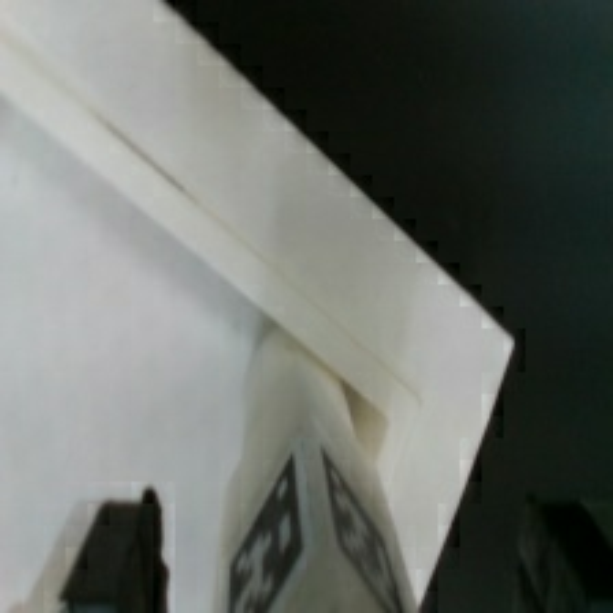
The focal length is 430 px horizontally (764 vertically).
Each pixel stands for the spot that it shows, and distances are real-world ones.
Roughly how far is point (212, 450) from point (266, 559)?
71 mm

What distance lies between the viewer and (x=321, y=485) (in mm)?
84

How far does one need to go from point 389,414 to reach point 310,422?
0.108 feet

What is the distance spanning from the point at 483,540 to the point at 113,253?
145mm

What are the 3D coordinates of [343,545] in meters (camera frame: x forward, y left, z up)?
(0.076, -0.006, -0.024)

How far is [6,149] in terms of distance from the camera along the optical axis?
12.5cm

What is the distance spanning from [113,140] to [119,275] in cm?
3.7

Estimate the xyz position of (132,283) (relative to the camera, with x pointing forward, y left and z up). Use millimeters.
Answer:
(135, 56, 3)

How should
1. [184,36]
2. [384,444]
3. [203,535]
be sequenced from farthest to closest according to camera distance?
[203,535], [384,444], [184,36]

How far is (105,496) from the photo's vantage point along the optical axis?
145 mm

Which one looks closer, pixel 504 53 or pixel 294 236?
pixel 294 236

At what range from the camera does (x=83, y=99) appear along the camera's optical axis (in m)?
0.102

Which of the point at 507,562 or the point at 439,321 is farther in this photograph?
the point at 507,562

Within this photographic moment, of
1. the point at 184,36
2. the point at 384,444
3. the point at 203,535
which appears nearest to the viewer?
the point at 184,36

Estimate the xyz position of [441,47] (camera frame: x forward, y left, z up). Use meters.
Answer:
(0.137, -0.041, 0.045)

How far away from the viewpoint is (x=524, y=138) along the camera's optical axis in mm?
145

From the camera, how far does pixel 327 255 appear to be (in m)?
0.114

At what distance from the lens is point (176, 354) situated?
0.141 metres

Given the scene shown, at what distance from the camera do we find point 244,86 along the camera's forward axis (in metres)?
0.106

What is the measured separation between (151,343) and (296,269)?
0.181 ft

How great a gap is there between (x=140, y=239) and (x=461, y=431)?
0.334 feet

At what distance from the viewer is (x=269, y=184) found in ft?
0.361

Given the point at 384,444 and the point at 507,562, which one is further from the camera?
the point at 507,562
